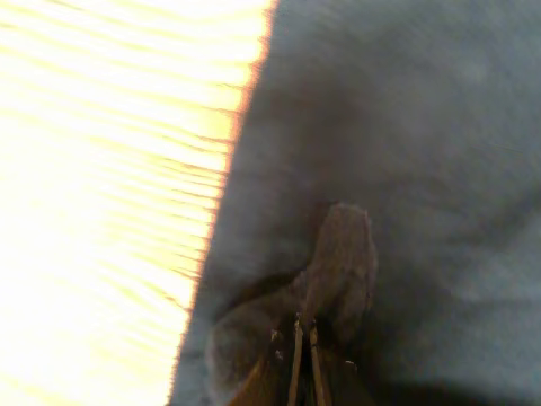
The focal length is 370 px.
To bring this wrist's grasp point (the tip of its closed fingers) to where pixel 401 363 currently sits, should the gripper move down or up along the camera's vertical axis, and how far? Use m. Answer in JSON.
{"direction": "down", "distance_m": 0.022}

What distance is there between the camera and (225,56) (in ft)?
0.405

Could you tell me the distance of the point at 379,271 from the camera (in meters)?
0.120

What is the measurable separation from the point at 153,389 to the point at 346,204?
0.353 ft

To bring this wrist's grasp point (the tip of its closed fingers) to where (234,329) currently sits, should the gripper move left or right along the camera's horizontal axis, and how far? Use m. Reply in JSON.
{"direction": "left", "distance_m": 0.021}

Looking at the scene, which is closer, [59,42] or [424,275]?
[424,275]

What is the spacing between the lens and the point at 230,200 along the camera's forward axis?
13.0cm

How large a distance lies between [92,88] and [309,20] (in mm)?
81

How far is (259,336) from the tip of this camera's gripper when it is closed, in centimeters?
4.3

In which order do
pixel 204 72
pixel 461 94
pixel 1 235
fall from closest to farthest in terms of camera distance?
pixel 461 94
pixel 204 72
pixel 1 235

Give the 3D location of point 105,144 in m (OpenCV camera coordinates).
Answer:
(-0.060, -0.021, 0.140)

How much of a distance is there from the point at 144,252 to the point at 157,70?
6.6cm

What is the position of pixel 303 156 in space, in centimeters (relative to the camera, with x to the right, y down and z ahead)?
(1.1, -1.5, 12.1)

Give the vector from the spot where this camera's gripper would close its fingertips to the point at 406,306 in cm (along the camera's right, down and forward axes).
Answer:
(3.7, 0.1, 2.5)

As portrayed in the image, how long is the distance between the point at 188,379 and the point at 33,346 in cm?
7.0

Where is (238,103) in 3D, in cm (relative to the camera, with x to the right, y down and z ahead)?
(-1.0, -3.3, 12.5)

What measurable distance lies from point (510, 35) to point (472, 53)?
0.037 ft

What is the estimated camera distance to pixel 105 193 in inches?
5.63

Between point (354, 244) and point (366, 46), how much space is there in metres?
0.063

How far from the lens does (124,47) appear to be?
0.436 ft

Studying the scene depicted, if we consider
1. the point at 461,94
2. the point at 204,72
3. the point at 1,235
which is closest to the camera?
the point at 461,94

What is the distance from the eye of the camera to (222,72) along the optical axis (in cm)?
12.5

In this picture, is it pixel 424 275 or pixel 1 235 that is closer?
pixel 424 275

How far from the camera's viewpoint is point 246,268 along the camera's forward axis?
5.19 inches

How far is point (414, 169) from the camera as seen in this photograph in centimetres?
11.2

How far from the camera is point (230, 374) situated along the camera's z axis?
0.457ft

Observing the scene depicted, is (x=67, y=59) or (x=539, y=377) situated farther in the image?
(x=67, y=59)
